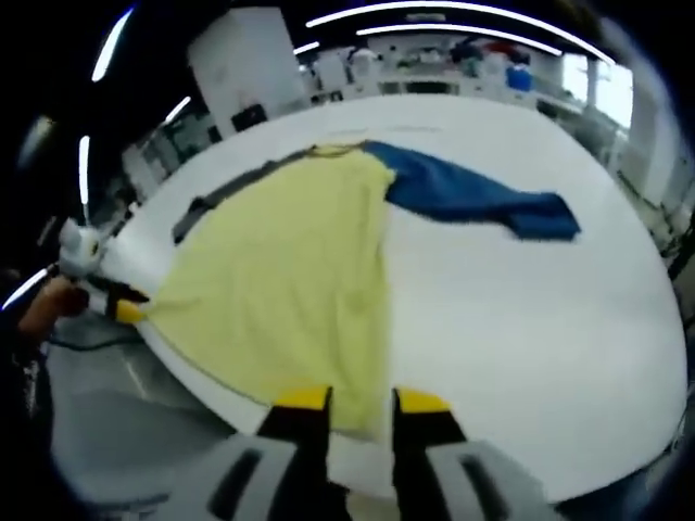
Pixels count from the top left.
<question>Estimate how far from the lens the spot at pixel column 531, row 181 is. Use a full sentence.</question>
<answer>The estimated depth of the spot at pixel column 531, row 181 from the camera is 235 mm.</answer>
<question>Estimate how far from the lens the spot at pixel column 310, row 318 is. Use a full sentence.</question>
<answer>The estimated depth of the spot at pixel column 310, row 318 from the camera is 179 mm.</answer>
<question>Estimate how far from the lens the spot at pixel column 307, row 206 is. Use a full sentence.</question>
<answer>The estimated depth of the spot at pixel column 307, row 206 from the camera is 280 mm.</answer>
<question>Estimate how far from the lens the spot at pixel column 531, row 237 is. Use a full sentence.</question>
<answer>The estimated depth of the spot at pixel column 531, row 237 from the camera is 180 mm.</answer>
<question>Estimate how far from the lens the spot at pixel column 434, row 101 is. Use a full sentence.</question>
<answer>The estimated depth of the spot at pixel column 434, row 101 from the camera is 606 mm.</answer>
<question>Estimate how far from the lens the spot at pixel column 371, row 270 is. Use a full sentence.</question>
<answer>The estimated depth of the spot at pixel column 371, row 270 from the camera is 194 mm.</answer>
